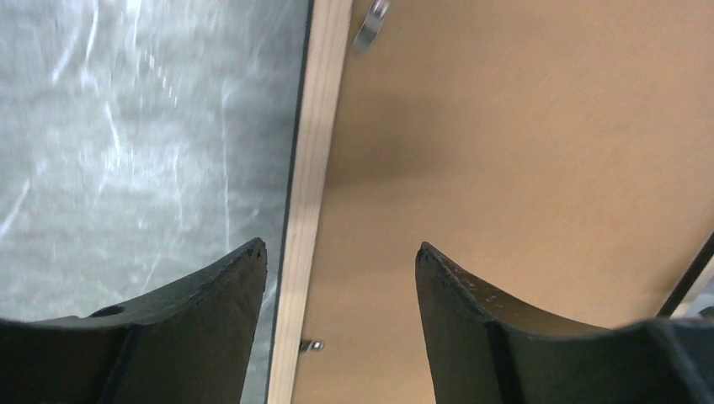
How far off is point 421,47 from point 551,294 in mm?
201

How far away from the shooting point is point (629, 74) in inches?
7.81

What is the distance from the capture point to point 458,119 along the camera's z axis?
7.37 inches

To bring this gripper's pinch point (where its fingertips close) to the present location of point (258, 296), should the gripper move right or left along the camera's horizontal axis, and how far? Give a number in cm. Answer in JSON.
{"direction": "left", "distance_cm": 3.0}

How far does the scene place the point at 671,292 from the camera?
0.946 feet

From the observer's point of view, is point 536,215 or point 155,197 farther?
point 536,215

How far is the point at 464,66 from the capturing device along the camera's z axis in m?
0.18

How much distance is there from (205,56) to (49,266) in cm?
13.4

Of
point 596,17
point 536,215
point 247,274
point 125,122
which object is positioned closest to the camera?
point 247,274

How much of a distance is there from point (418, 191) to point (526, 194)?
7.0 centimetres

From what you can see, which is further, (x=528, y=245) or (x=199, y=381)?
(x=528, y=245)

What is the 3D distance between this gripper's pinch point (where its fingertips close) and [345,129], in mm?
61

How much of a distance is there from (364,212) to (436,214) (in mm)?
43

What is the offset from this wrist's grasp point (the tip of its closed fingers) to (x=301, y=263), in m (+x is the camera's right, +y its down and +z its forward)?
(-0.023, 0.014, 0.042)

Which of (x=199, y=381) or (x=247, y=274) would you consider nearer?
(x=199, y=381)

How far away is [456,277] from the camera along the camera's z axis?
10.2 cm

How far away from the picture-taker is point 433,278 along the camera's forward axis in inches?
4.49

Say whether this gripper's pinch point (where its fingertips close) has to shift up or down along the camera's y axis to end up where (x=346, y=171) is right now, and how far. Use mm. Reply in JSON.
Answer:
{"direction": "up", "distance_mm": 34}

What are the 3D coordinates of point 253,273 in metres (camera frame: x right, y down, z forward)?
(-0.035, 0.024, 0.126)

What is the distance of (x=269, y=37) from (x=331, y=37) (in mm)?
28

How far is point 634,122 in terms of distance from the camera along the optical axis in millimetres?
212

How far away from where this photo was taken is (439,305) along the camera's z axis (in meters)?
0.10

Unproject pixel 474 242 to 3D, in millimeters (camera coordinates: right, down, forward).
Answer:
(73, 24, 225)

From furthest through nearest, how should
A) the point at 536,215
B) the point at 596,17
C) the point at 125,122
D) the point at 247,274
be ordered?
the point at 536,215 > the point at 596,17 > the point at 125,122 > the point at 247,274

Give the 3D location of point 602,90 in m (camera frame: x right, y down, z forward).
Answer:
(0.136, -0.063, 0.198)

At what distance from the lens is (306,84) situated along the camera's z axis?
0.16m

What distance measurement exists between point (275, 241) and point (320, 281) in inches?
1.37
